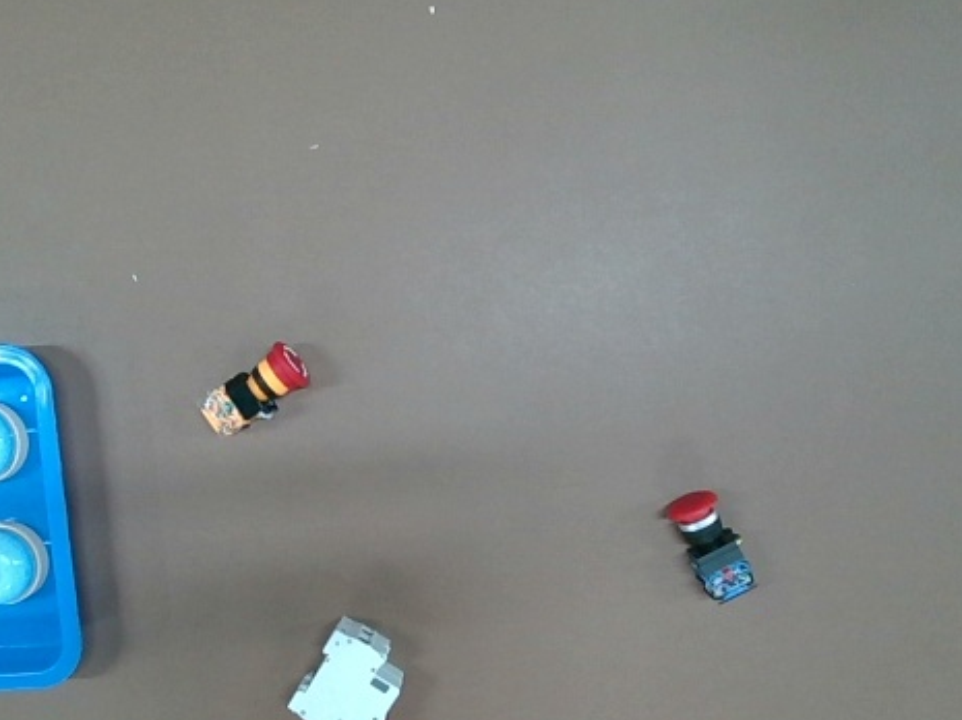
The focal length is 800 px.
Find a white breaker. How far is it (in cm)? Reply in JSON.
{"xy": [348, 681], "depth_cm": 59.5}
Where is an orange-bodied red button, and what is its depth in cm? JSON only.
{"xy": [255, 396], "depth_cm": 57.9}
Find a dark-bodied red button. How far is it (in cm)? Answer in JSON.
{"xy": [710, 545], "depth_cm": 58.3}
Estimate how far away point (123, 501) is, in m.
0.622
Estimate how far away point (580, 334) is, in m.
0.590
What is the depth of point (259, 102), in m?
0.580
